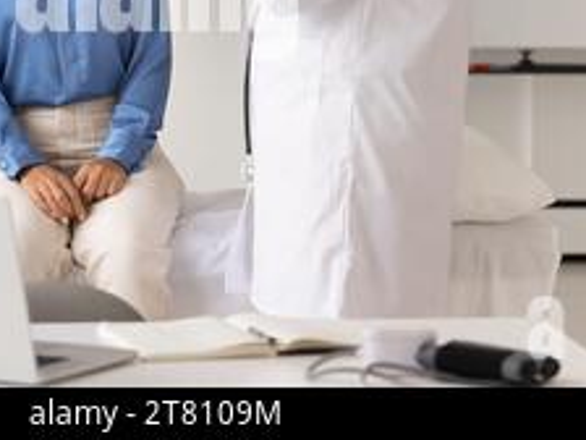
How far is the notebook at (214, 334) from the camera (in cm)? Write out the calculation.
Edges: (102, 341), (362, 331)
Actual size ≈ 29.8 cm
Size in the image = √((362 - 102)² + (341 - 331)²) = 260 px
Focal length ≈ 2080 px
Distance = focal length × actual size / size in the image = 2080 × 29.8 / 260 = 238.4 cm
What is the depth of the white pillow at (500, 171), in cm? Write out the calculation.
Edges: (454, 198), (555, 199)
Actual size ≈ 20.4 cm
Size in the image = √((555 - 454)² + (199 - 198)²) = 101 px
Distance = focal length × actual size / size in the image = 2080 × 20.4 / 101 = 420.1 cm
